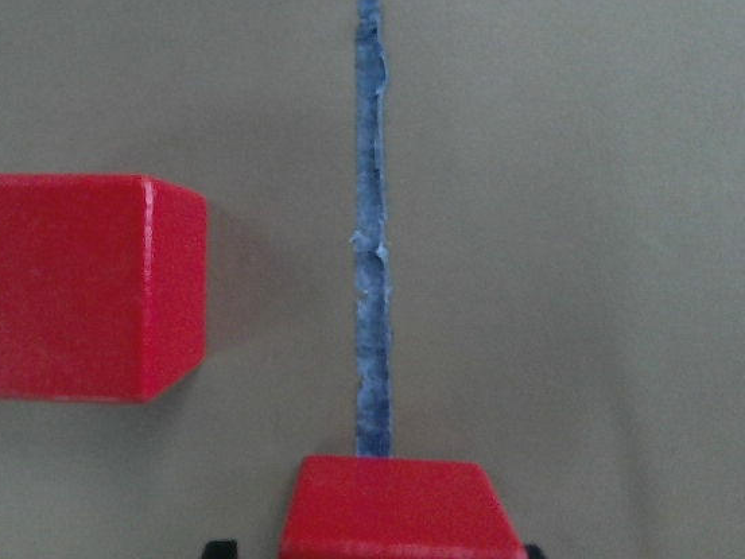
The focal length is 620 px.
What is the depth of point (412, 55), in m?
0.177
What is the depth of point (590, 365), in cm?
17.2
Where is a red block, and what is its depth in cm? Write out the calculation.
Pixel: (395, 508)
Endpoints: (290, 507), (503, 507)
Size in the image = 503 − 290 = 213 px
Actual size ≈ 4.9 cm
Depth = focal length × actual size / size in the image = 620 × 4.9 / 213 = 14.3 cm
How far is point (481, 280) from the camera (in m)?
0.174
